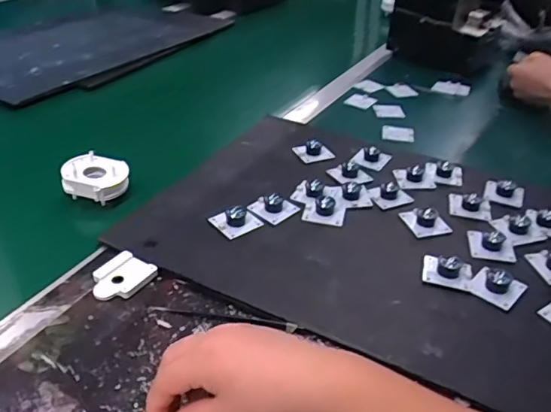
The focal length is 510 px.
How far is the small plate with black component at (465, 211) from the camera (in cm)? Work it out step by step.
Edge pixels: (448, 202), (490, 209)
Physical span: about 4.9 cm
Apparent span = sqrt((490 - 448)^2 + (209 - 202)^2) = 43 px
Depth = focal length * physical span / apparent span = 510 * 4.9 / 43 = 58.1 cm
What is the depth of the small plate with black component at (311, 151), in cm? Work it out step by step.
Edge pixels: (292, 148), (335, 157)
Physical span: about 5.9 cm
Apparent span = sqrt((335 - 292)^2 + (157 - 148)^2) = 44 px
Depth = focal length * physical span / apparent span = 510 * 5.9 / 44 = 68.4 cm
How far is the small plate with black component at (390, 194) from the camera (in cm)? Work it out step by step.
Edge pixels: (368, 190), (413, 200)
Physical span: about 5.5 cm
Apparent span = sqrt((413 - 368)^2 + (200 - 190)^2) = 46 px
Depth = focal length * physical span / apparent span = 510 * 5.5 / 46 = 61.0 cm
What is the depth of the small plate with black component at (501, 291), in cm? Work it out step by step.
Edge pixels: (476, 274), (516, 302)
Physical span: about 4.6 cm
Apparent span = sqrt((516 - 476)^2 + (302 - 274)^2) = 49 px
Depth = focal length * physical span / apparent span = 510 * 4.6 / 49 = 47.9 cm
